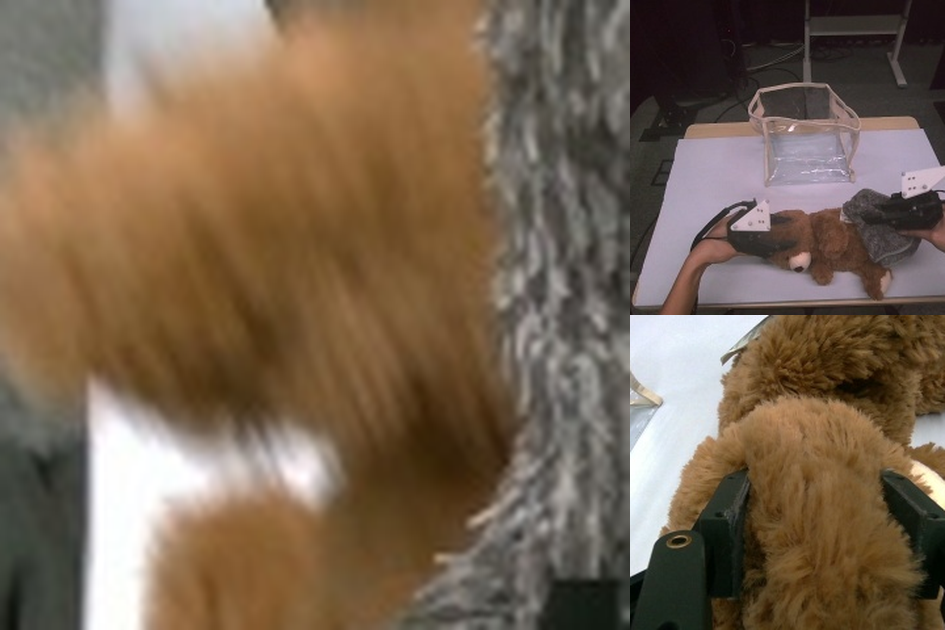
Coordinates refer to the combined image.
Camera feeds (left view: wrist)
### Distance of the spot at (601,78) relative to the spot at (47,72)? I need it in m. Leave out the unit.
1.632

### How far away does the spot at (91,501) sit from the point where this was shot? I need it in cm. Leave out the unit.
31.6

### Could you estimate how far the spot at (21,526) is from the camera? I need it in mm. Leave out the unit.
474

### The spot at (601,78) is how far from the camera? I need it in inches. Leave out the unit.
4.2

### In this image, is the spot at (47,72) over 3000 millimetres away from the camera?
No

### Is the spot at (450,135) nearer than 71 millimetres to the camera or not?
No

